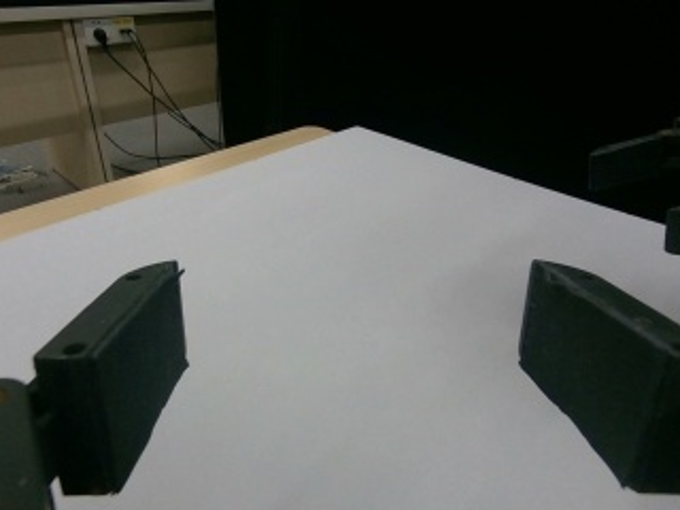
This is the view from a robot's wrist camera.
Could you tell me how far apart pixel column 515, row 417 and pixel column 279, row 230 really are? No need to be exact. About 10 inches apart.
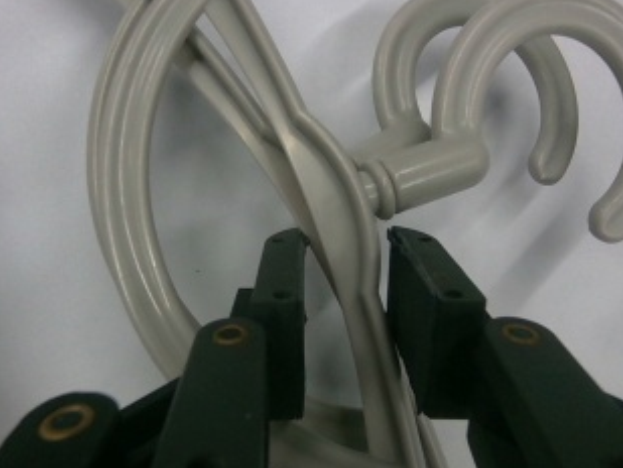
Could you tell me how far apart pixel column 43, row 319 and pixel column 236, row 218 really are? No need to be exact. About 2 inches apart.
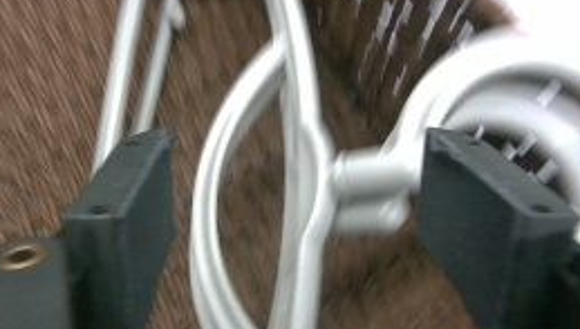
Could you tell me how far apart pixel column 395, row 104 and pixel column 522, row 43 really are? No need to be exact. About 4 inches apart.
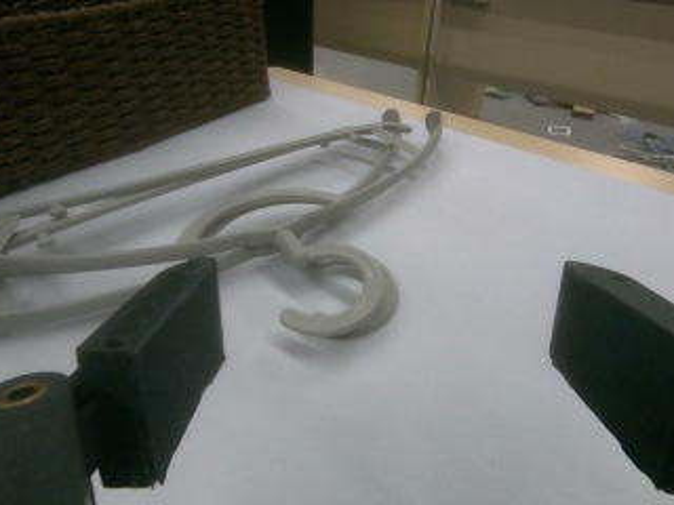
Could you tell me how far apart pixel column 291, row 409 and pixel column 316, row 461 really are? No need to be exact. About 1 inch apart.
